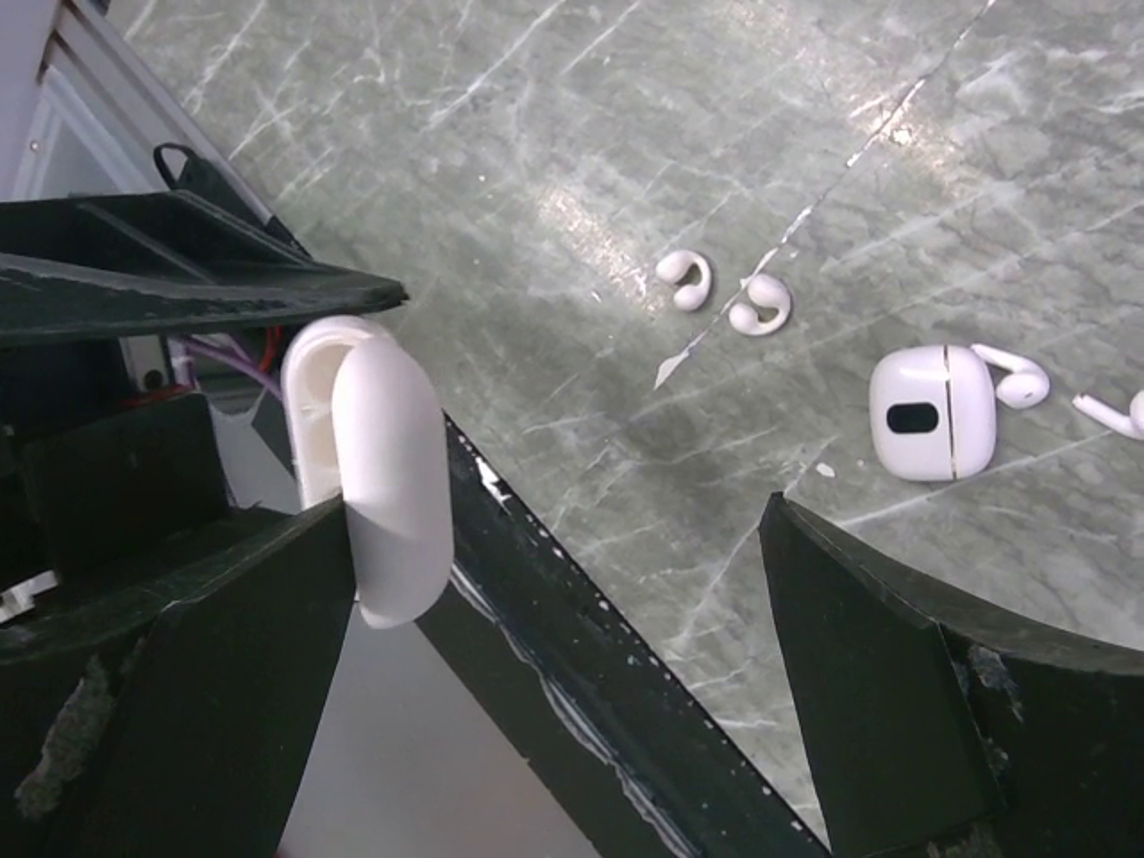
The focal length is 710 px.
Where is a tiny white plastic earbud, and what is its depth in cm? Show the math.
Location: (676, 263)
Endpoints: (671, 252), (703, 302)
Size in the image = √((703 - 671)² + (302 - 252)²) = 59 px
Actual size ≈ 2.7 cm
Depth = focal length · actual size / size in the image = 710 · 2.7 / 59 = 32.5 cm
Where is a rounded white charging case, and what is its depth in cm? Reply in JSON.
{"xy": [363, 410], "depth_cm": 13.8}
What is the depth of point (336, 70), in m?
0.421
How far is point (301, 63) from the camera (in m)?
0.434
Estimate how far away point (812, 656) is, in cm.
11.7
